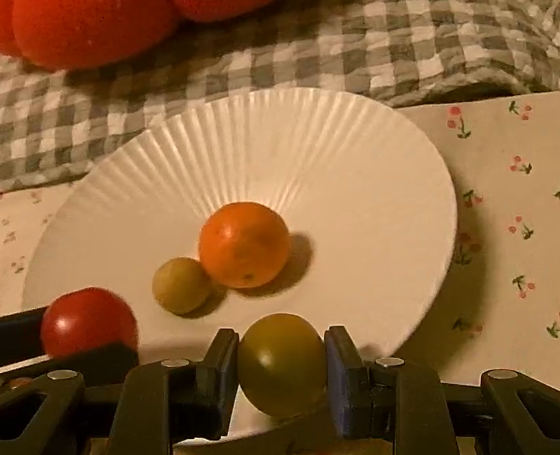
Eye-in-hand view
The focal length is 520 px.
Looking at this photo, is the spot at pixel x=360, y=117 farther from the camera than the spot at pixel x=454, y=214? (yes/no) yes
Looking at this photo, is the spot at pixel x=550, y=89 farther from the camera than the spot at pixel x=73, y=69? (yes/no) no
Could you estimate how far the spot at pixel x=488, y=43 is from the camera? about 28.4cm
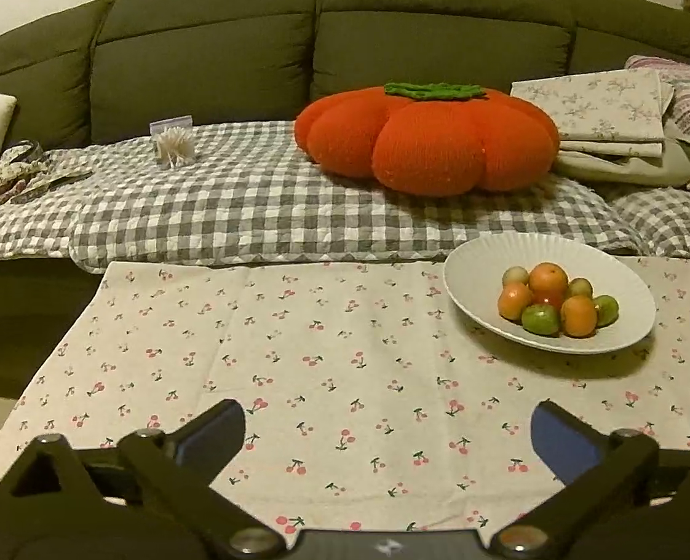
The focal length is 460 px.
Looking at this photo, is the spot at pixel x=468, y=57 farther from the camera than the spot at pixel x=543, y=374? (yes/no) yes
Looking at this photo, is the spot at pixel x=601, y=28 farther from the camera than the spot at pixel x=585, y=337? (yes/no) yes
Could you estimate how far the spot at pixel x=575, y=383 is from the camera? about 33.7cm
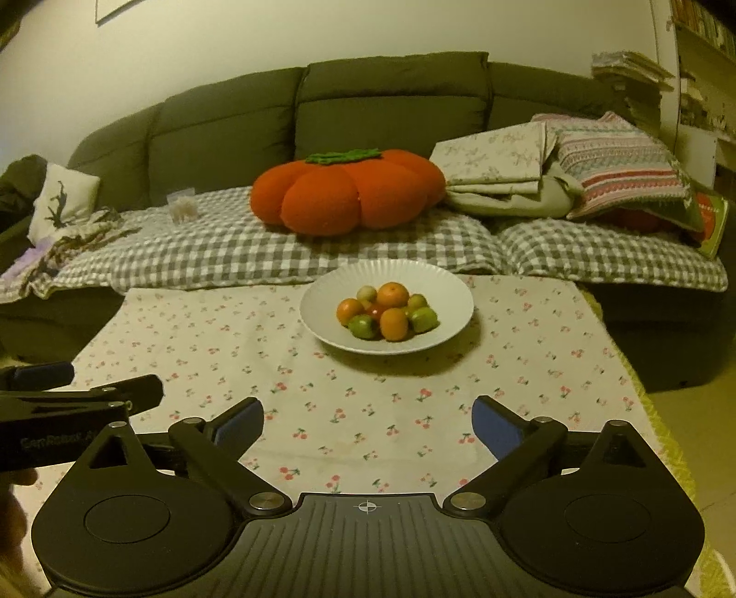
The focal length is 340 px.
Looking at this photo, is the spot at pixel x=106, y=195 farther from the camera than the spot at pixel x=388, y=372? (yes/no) yes
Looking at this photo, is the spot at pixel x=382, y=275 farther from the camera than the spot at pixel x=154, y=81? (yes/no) no
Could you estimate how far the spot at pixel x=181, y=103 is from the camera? about 94.6cm
